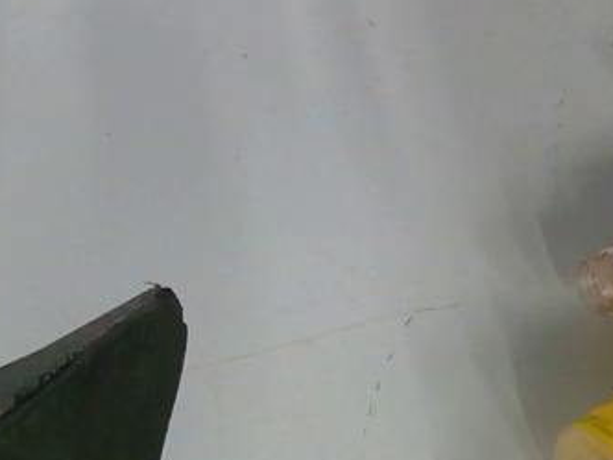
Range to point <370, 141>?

42.3 cm.

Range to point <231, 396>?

36.3 cm.

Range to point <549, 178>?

40.5 cm.

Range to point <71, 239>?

40.6 cm.

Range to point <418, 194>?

40.5 cm.

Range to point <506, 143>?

41.7 cm.

